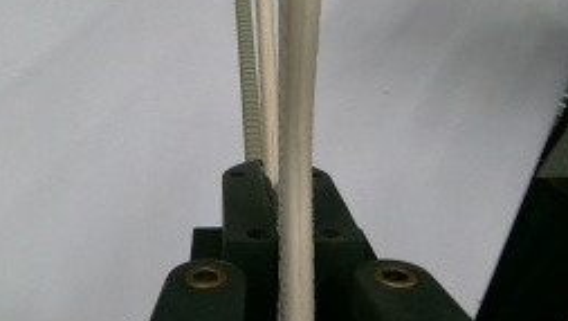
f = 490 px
Tell which is farther away: the spot at [126, 144] or the spot at [456, 104].
spot at [456, 104]

What depth does the camera see the spot at [122, 169] at? Answer in centimeters. Just the number.
32.1

For this image, is the camera closer to the spot at [445, 212] or not, when compared with the spot at [463, 72]? (Y/N)
Y

Could you estimate how far the spot at [443, 48] is from the camera? Answer in centimeters. Just the number.
43.2

From the camera, how far is the spot at [104, 176]? Answer in centimeters. Just the number.
31.6

